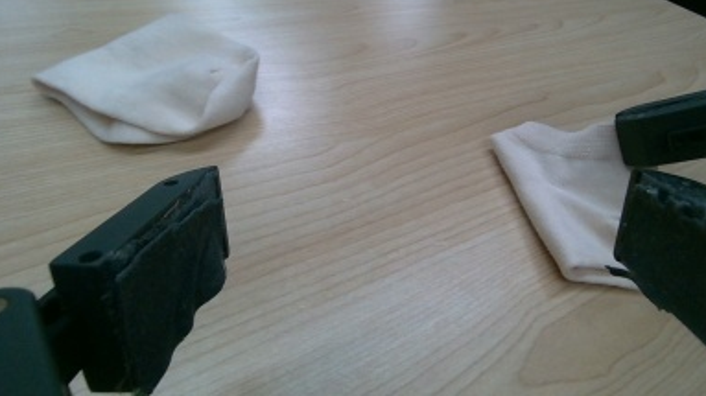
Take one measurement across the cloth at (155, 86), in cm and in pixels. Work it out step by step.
Real size ≈ 8.8 cm
Edge pixels: (80, 120), (247, 46)
Size in the image = sqrt((247 - 80)^2 + (120 - 46)^2) = 183 px
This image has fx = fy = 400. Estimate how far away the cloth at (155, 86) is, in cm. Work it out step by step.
Depth = focal length * real size / size in the image = 400 * 8.8 / 183 = 19.2 cm
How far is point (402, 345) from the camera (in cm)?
13.7
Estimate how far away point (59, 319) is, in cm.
5.7
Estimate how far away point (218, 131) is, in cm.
20.0
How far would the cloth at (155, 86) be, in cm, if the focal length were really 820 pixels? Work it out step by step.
Depth = focal length * real size / size in the image = 820 * 8.8 / 183 = 39.4 cm
